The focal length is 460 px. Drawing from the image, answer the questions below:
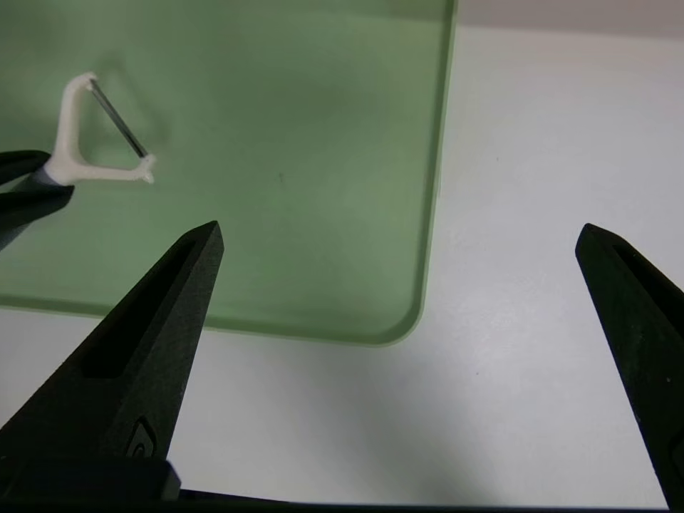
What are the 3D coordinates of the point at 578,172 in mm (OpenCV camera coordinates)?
(165, -58, 316)

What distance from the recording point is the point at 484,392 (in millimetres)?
343

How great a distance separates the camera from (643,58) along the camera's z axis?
0.995ft

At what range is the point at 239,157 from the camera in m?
0.332

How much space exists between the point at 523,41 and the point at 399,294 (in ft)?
0.635

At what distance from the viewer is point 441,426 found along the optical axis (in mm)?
350

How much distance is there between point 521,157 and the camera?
1.044 ft

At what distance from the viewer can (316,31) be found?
0.316 metres

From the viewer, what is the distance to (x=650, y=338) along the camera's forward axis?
0.081 metres

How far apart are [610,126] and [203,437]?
1.246ft

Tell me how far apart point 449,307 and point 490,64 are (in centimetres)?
17.2

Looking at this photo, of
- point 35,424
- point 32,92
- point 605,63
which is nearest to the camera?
point 35,424

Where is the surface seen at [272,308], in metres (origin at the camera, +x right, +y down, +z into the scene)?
(-0.051, 0.038, 0.346)

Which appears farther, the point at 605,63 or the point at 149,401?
the point at 605,63

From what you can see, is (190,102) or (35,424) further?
(190,102)

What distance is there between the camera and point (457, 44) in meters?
0.312

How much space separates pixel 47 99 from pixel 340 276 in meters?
0.245

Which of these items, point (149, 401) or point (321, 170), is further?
point (321, 170)

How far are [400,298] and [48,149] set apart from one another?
27.7 centimetres

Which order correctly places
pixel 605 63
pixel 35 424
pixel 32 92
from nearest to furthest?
pixel 35 424
pixel 605 63
pixel 32 92

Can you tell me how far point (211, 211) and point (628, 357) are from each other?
11.68 inches

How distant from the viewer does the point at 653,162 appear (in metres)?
0.311

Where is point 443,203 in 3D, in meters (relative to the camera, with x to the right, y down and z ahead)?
(0.072, -0.038, 0.327)
